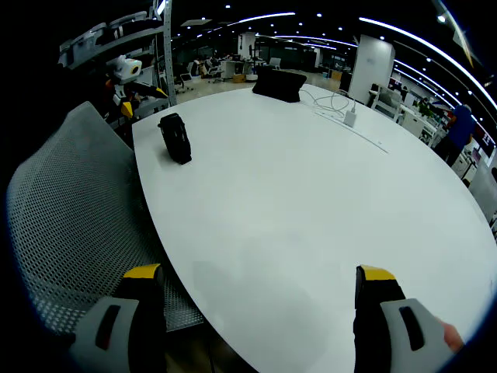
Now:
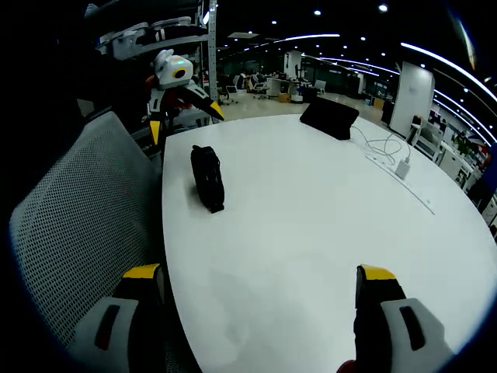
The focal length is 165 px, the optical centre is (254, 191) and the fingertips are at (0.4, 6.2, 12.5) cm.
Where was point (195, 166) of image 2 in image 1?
[164, 130]
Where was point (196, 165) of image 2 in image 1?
[165, 128]
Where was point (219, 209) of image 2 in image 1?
[188, 160]
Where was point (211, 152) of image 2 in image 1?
[177, 116]
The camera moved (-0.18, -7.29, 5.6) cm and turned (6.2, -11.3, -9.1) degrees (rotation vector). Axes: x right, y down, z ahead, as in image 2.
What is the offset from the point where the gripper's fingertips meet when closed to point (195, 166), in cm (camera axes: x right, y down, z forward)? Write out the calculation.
Match in image 1: (164, 130)
Lens distortion: too large to triangulate
Estimated depth ~ 27.6 cm
Right of the camera ~ -10.4 cm
Down from the camera ~ -4.4 cm
From the fingertips = (right, down, depth) - fingertips = (-10.4, -4.4, 27.6) - (0.4, 6.2, 12.5) = (-10.8, -10.6, 15.1) cm
Between the fingers? no
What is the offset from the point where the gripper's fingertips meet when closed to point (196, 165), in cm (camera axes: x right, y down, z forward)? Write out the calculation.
Match in image 1: (165, 128)
Lens distortion: too large to triangulate
Estimated depth ~ 27.1 cm
Right of the camera ~ -9.9 cm
Down from the camera ~ -4.6 cm
From the fingertips = (right, down, depth) - fingertips = (-9.9, -4.6, 27.1) - (0.4, 6.2, 12.5) = (-10.3, -10.8, 14.6) cm
Between the fingers? no
